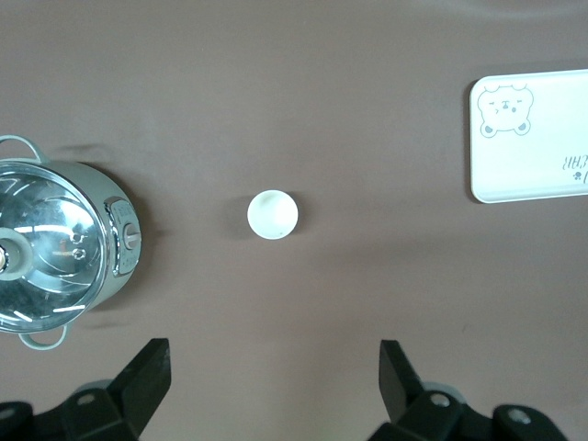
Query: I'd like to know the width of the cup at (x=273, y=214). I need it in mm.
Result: 78 millimeters
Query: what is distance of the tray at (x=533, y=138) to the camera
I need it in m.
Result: 0.64 meters
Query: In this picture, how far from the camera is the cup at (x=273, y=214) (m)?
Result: 0.56 meters
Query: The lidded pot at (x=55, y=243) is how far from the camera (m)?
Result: 0.54 meters
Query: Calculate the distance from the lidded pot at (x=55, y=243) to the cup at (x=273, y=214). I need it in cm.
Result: 33 centimeters
